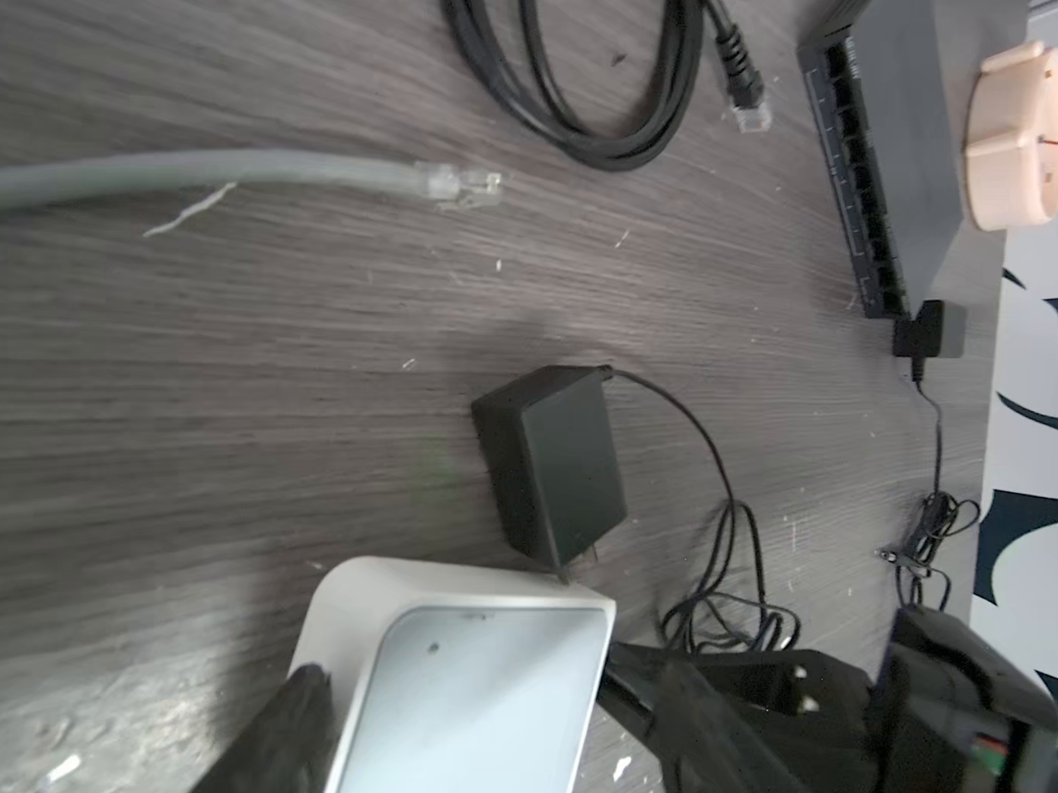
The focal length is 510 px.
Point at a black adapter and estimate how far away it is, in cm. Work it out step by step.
Position in the image: (544, 430)
Opposite edges: (492, 485), (615, 451)
Span in pixels = √((615 - 492)² + (485 - 451)²) = 128 px
Actual span ≈ 3.9 cm
Depth = focal length · actual span / span in pixels = 510 · 3.9 / 128 = 15.5 cm
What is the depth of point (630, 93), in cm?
19.0
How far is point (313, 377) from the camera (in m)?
0.132
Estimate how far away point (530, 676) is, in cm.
13.5
